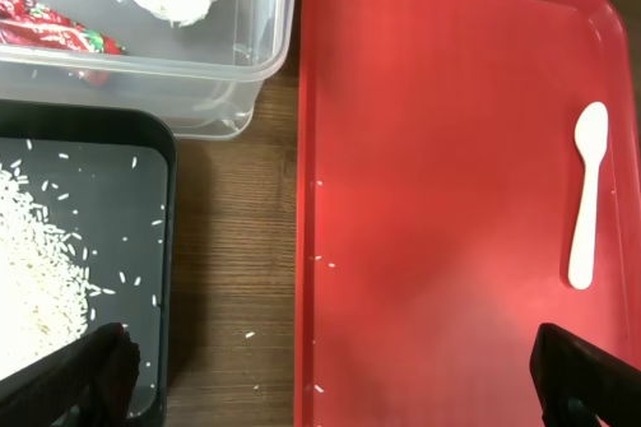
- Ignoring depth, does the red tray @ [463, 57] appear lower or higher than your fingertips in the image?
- Higher.
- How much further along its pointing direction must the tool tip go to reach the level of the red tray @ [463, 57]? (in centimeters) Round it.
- Roughly 29 cm.
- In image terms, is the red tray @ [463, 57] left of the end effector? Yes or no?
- No.
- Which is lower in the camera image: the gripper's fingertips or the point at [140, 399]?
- The point at [140, 399].
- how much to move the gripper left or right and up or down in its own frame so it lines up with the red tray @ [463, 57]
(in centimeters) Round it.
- Right by 11 cm and up by 3 cm.
